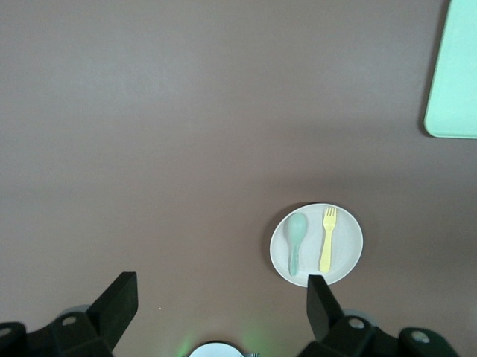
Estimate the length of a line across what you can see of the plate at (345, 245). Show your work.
True size ≈ 20.2 cm
Opposite edges: (269, 248), (362, 240)
Size in the image = √((362 - 269)² + (248 - 240)²) = 93 px
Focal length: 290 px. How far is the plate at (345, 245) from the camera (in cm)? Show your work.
Depth = focal length · true size / size in the image = 290 · 20.2 / 93 = 63.0 cm
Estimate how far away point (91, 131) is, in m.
0.56
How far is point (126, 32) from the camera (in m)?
0.51
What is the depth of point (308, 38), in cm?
52.4
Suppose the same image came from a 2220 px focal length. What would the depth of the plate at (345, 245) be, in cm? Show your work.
Depth = focal length · true size / size in the image = 2220 · 20.2 / 93 = 482.2 cm
